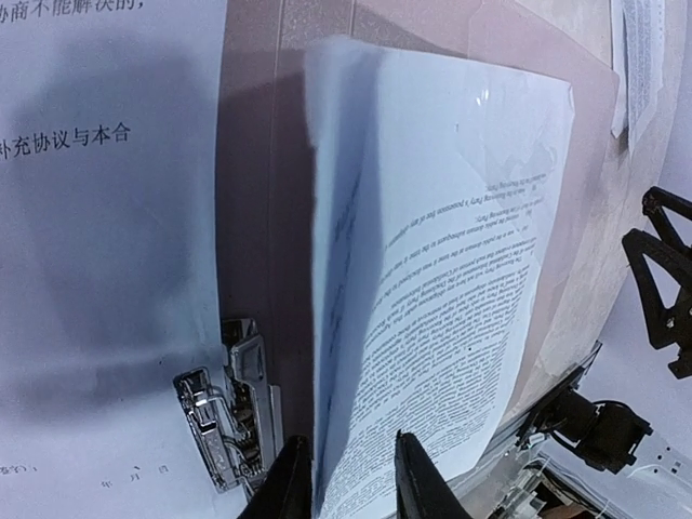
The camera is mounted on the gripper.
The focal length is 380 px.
Operator: To centre the printed page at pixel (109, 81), which direction would be counterproductive to pan, left or right?
1: left
2: right
Robot: 2
Operator: If the printed page and the metal clip were slid sideways until both sat on one line of sight from the camera, which would block the view of the other, the printed page or the metal clip?
1: the metal clip
2: the printed page
Robot: 2
Operator: To look directly at the metal clip, should a person facing the camera head-on turn right or left?
1: left
2: right
Robot: 2
Operator: Which way should the metal clip be pushed to move it toward the middle of the photo, right or left?
1: left
2: right
Robot: 2
